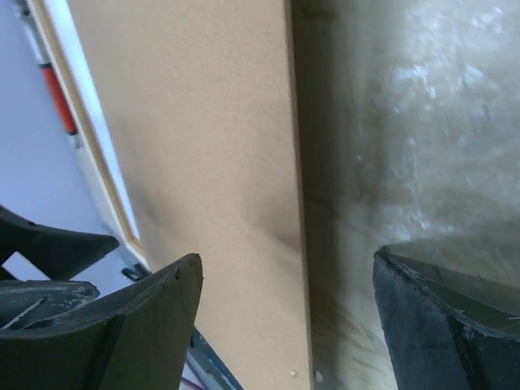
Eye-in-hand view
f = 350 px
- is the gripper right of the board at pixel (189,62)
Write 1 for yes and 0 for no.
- 1
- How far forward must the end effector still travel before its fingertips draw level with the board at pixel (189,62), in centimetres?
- 9 centimetres
